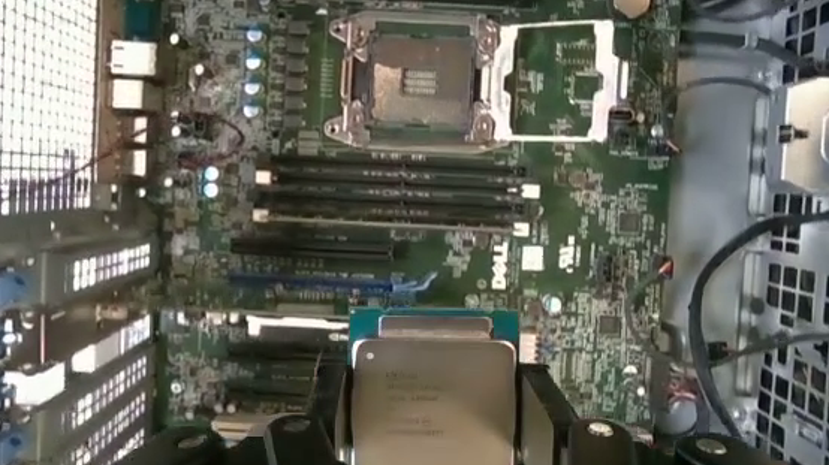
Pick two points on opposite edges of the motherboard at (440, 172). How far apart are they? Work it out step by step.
Real span ≈ 28.5 cm
Opposite edges: (158, 167), (668, 177)
Apparent span = √((668 − 158)² + (177 − 167)²) = 510 px
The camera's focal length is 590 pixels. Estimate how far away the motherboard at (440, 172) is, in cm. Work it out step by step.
Depth = focal length × real span / apparent span = 590 × 28.5 / 510 = 33.0 cm
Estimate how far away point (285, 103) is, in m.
0.33
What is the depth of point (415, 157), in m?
0.33
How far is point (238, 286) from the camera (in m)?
0.33
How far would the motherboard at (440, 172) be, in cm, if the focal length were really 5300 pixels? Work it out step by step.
Depth = focal length × real span / apparent span = 5300 × 28.5 / 510 = 296.2 cm
